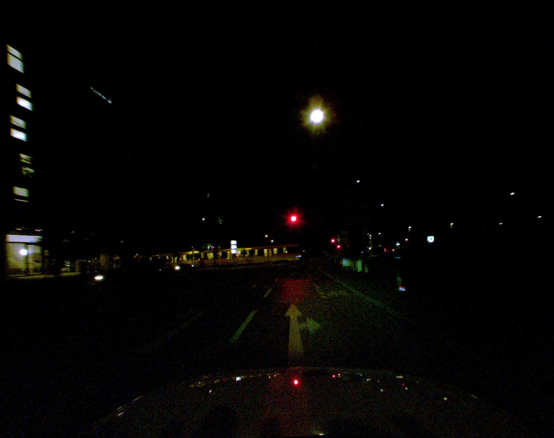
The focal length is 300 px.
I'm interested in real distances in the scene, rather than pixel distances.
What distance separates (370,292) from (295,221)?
2708cm

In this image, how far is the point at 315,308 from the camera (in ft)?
27.0

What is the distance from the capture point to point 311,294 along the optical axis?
441 inches

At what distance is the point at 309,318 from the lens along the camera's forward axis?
22.8 ft

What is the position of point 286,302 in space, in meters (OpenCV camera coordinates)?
(0.36, 2.63, 9.36)

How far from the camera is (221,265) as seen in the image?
2229 inches

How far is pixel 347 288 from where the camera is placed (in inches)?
493

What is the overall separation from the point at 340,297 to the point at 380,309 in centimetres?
254

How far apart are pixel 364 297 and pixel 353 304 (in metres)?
1.31

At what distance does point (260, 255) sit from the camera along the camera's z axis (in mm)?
55665

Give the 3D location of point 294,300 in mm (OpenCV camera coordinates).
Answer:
(637, 2666, 9780)

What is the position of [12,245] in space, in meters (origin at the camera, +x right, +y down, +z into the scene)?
(-20.96, 2.17, 25.64)

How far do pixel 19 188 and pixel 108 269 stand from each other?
9.12 meters

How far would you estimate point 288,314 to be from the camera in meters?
7.54

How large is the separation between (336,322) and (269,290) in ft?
21.5

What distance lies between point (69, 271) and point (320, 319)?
31.8 m

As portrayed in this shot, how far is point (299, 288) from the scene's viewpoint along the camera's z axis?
13481mm

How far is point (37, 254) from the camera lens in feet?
90.1
